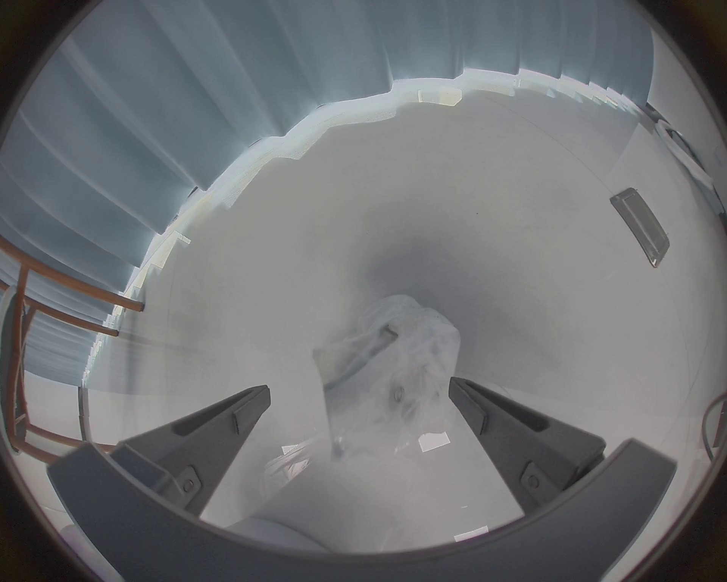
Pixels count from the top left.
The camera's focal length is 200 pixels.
<question>distance camera the spot at pixel x=300, y=373
(in millimetres) No need to be exact.</question>
<answer>180 mm</answer>
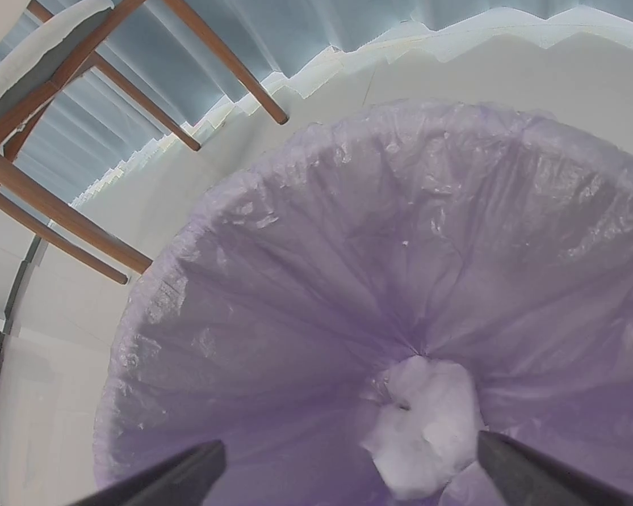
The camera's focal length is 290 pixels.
<question>distance camera the spot at pixel x=143, y=60
(in millimetres) No need to be exact.</question>
<answer>718 mm</answer>
